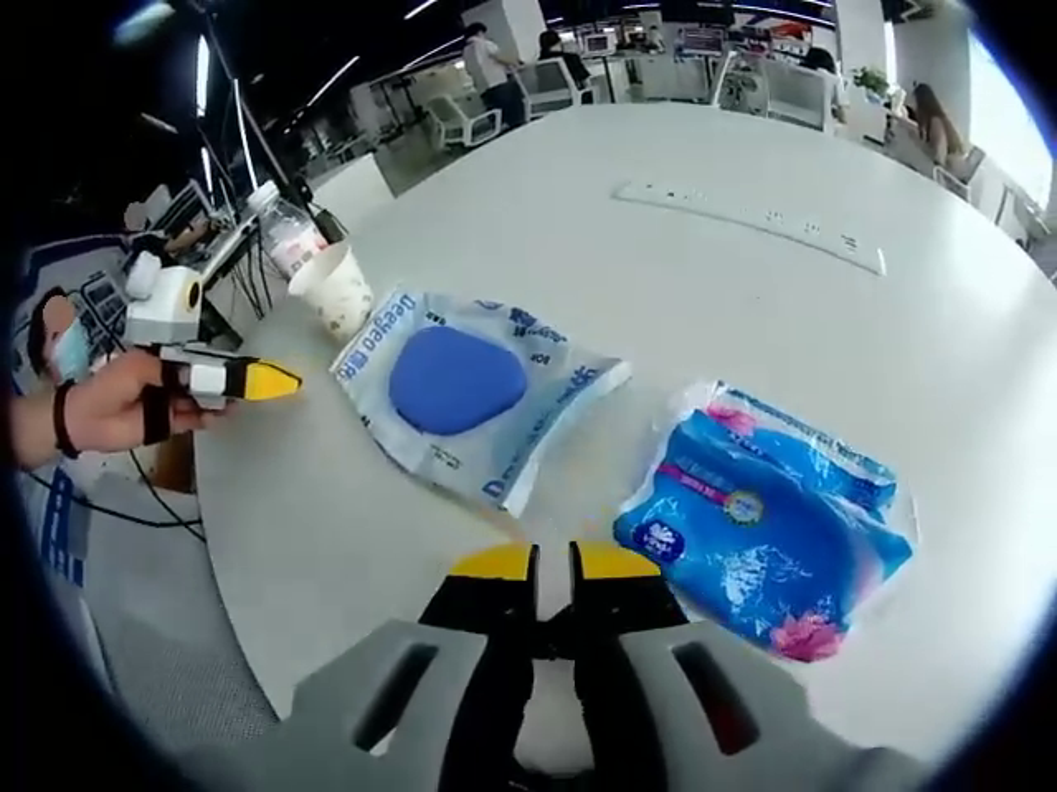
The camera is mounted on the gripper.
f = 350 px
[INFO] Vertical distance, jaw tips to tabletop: 1.2 inches
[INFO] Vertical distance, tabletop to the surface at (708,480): 0.8 inches
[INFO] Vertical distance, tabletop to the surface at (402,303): 0.9 inches
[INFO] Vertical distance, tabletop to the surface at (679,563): 0.8 inches
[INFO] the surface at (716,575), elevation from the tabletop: 0.6 inches
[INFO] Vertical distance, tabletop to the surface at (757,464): 1.3 inches
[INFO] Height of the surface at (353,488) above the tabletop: 0.0 inches
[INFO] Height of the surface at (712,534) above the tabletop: 0.7 inches
